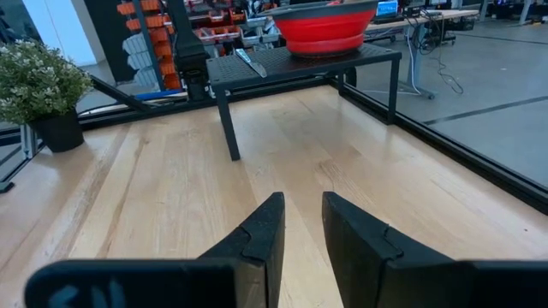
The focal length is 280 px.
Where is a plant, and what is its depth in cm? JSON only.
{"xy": [44, 84], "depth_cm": 49.9}
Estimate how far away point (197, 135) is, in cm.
58.5
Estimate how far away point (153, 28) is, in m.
2.417
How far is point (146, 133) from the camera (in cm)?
63.0
